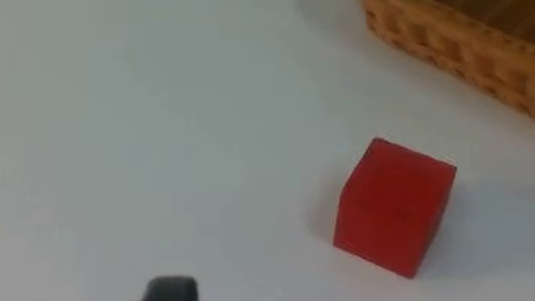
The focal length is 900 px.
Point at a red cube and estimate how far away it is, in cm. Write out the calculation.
Pixel: (393, 198)
Edge pixels: (369, 260), (413, 151)
Size in pixels = √((413 − 369)² + (260 − 151)²) = 118 px
Actual size ≈ 6.7 cm
Distance from the camera = focal length × actual size ÷ size in pixels = 900 × 6.7 ÷ 118 = 51.1 cm
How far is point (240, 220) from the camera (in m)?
0.537
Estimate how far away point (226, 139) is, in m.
0.586
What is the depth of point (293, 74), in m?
0.633
